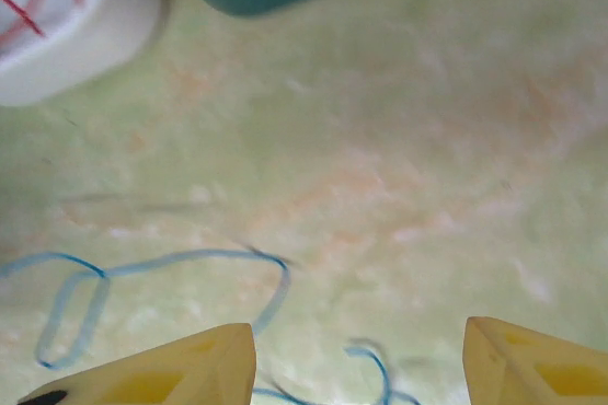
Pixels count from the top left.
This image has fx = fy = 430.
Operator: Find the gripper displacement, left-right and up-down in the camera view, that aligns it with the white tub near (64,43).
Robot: 5.8 inches left / 1.7 inches up
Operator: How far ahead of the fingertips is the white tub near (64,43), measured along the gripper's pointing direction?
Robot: About 6.0 inches
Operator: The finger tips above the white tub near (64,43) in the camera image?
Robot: No
